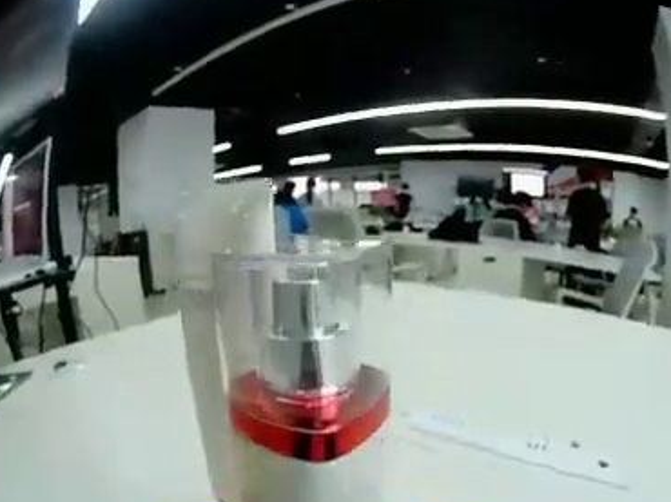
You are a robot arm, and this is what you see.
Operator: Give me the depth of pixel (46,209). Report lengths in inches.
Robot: 21.5
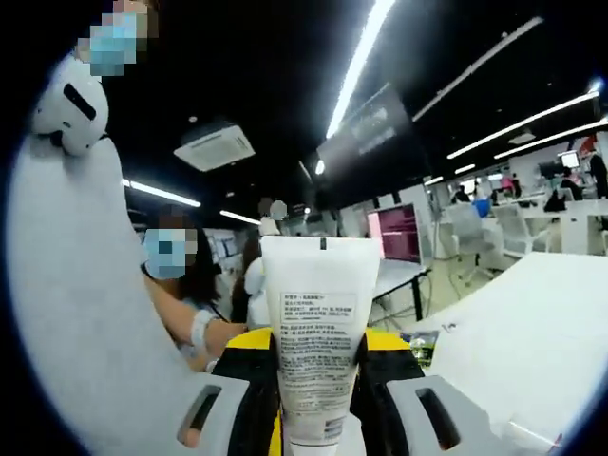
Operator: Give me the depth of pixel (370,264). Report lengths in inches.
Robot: 3.4
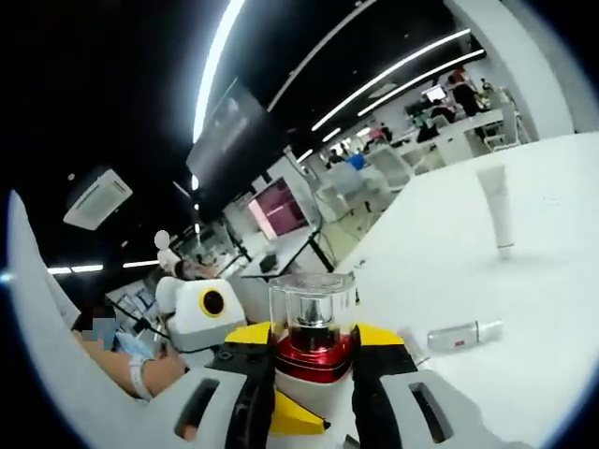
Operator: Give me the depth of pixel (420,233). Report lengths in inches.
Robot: 21.2
